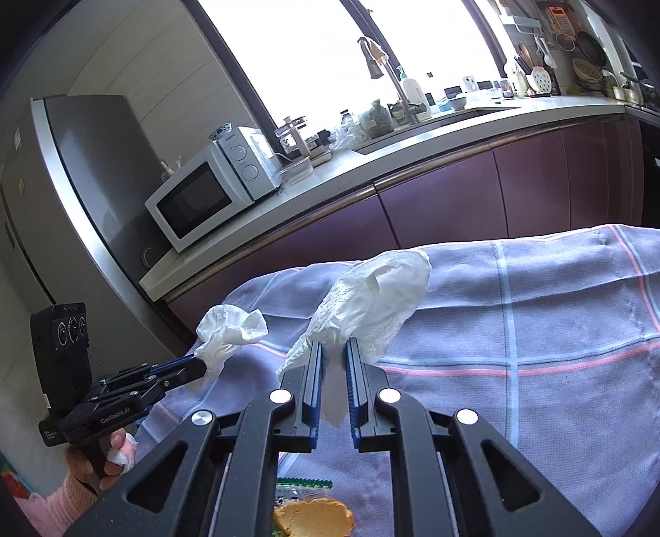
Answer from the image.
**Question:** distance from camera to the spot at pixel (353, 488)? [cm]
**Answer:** about 13.6 centimetres

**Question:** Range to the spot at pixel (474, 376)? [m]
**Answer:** about 0.161 metres

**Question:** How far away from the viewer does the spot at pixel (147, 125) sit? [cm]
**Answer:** about 80.9 centimetres

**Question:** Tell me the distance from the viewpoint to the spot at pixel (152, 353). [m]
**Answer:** about 0.703 metres

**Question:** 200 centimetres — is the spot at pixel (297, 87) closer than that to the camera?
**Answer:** yes

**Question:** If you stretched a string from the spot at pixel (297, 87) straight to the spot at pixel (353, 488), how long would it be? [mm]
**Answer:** about 1330 millimetres

